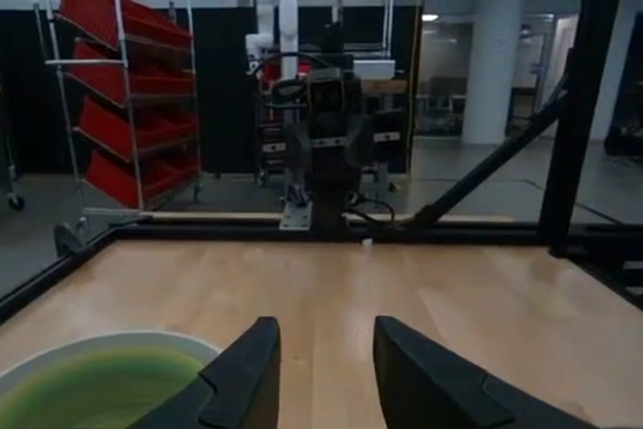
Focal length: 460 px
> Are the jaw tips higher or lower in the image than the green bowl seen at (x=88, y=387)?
higher
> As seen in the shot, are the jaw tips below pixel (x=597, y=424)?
no
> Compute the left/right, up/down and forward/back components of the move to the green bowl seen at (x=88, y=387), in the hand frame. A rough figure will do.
left by 15 centimeters, down by 13 centimeters and forward by 16 centimeters
